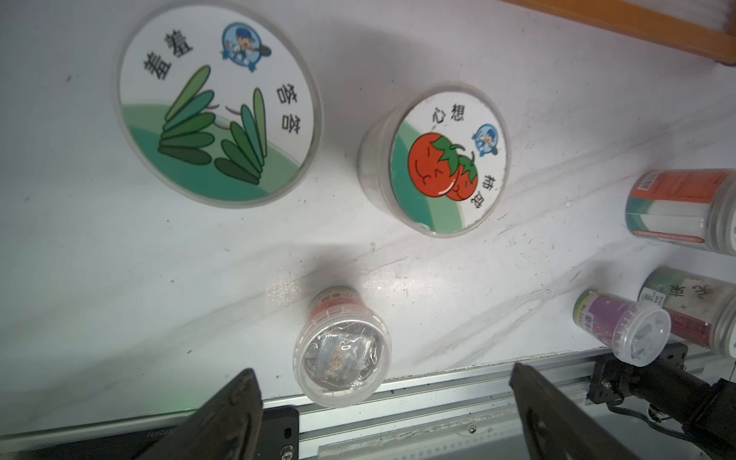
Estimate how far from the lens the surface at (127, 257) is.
about 7.2 inches

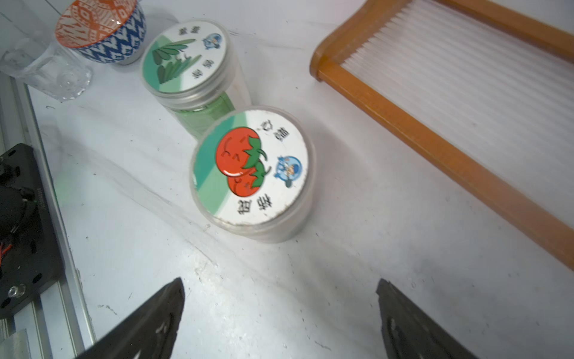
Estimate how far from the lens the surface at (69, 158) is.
about 10.3 inches

